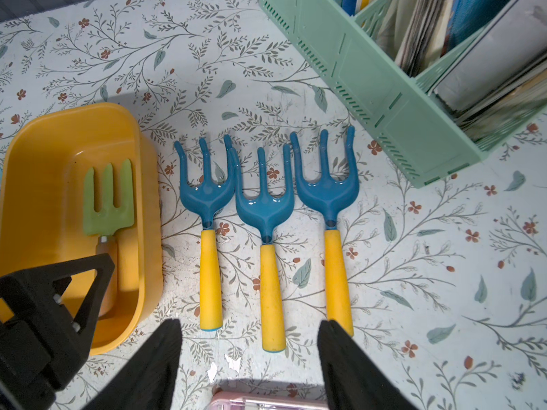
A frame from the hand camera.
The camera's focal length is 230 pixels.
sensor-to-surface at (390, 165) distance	0.300 m
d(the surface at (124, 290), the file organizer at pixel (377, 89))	0.365 m
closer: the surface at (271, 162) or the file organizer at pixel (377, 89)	the file organizer at pixel (377, 89)
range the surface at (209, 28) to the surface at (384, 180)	0.331 m
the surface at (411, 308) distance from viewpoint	0.269 m
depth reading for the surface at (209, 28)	0.347 m
